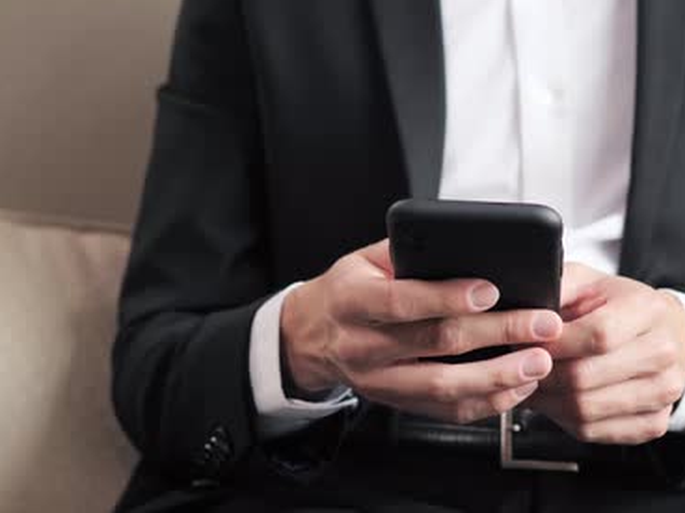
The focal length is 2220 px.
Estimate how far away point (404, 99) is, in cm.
104.7
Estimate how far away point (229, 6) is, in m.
1.086
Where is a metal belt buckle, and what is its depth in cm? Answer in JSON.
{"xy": [523, 463], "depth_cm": 102.7}
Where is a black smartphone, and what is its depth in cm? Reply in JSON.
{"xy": [481, 248], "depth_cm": 88.3}
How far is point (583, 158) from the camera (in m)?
1.062
